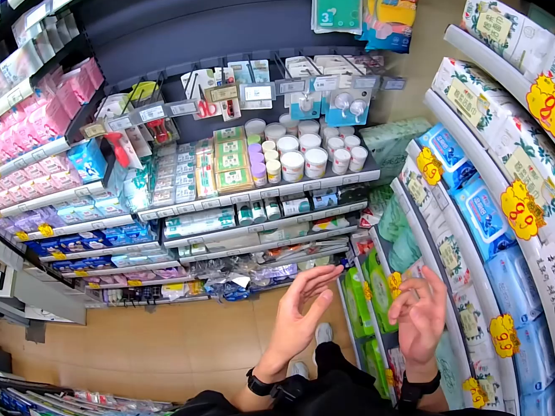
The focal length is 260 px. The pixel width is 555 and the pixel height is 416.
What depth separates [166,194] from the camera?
83.2 centimetres

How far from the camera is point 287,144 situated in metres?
0.87

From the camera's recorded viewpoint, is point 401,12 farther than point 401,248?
No

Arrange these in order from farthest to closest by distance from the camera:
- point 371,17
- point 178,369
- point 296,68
1. point 178,369
2. point 296,68
3. point 371,17

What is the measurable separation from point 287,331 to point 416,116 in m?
1.05

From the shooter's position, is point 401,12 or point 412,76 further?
point 412,76

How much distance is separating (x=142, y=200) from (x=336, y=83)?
0.72 meters

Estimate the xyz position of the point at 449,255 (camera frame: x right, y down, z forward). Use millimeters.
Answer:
(450, 126, 567)

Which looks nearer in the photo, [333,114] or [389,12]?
[389,12]

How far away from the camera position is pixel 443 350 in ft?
1.97

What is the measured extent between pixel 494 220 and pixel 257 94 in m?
0.60

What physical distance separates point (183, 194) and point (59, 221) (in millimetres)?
614

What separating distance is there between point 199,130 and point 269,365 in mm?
825

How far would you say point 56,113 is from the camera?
459 mm

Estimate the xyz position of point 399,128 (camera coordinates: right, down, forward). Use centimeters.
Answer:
(50.4, -32.9, 95.6)

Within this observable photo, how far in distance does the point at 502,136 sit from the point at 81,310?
2467mm

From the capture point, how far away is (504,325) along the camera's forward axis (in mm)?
340

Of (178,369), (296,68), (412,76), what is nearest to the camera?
(296,68)

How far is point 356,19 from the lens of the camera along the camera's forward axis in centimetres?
56.1

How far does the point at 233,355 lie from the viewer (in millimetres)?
1519

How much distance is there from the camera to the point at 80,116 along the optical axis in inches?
21.72

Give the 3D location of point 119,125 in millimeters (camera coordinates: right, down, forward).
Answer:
(-402, -205, 545)

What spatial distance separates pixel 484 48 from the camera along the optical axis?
291 mm
